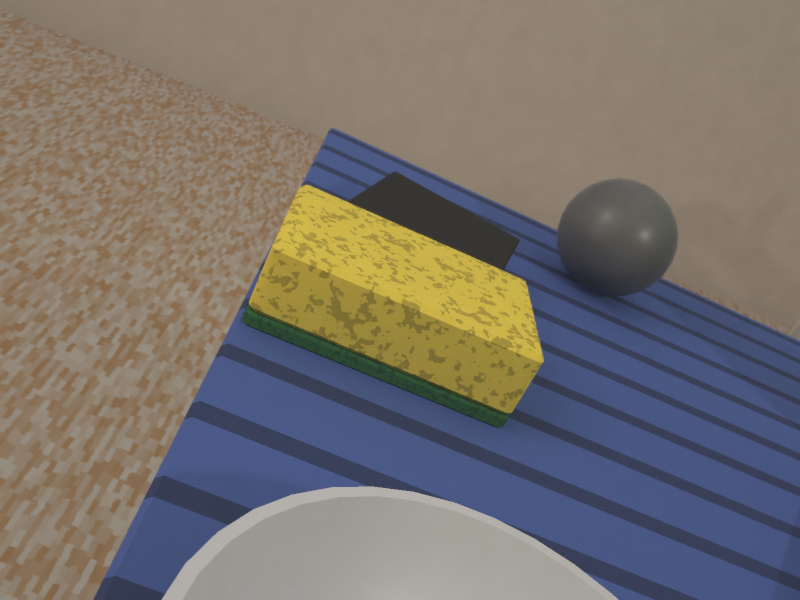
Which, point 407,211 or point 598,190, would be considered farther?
point 598,190

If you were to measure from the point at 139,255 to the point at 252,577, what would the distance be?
5.147 feet

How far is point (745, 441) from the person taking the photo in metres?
0.40

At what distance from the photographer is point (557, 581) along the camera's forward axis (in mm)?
196

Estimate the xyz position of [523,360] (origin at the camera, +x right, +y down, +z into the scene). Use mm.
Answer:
(43, 21, 294)

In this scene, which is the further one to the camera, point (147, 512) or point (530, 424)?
point (530, 424)

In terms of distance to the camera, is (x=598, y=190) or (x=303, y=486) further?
(x=598, y=190)

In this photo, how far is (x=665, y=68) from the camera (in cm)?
276.7

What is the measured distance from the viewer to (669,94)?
2.81 metres

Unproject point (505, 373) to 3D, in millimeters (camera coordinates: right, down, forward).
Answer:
(37, 26, 297)

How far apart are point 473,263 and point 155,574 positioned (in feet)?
0.63

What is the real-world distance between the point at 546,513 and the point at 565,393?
9.0 cm

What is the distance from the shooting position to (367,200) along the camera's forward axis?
38.1 centimetres

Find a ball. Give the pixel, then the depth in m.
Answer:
(617, 237), 0.443 m

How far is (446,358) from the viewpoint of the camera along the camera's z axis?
29.5cm

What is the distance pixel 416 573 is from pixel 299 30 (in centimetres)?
259.6

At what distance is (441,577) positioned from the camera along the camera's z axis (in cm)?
19.6

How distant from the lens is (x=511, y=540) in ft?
0.65
